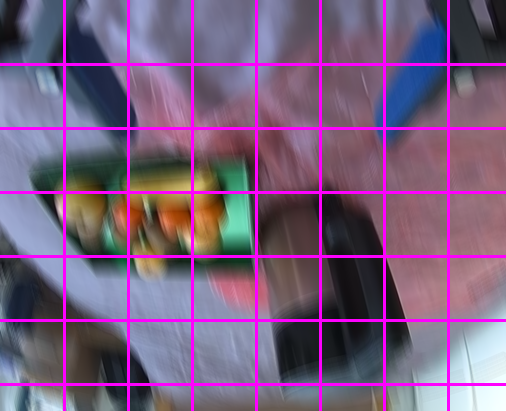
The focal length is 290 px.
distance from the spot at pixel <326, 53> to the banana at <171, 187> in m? 0.208 m.
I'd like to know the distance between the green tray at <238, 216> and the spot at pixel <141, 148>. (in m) 0.165 m.
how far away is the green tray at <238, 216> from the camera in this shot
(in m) 0.379 m.
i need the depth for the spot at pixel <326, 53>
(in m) 0.212 m.
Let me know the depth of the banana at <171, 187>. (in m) 0.304 m.
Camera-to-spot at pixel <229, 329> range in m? 0.714 m.
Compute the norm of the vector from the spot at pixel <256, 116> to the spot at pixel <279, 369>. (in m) 0.249 m.
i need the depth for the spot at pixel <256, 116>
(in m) 0.249 m.
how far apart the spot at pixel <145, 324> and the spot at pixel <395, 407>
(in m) 1.830 m.
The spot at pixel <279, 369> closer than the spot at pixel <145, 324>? Yep.
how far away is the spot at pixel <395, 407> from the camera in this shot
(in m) 1.437 m.
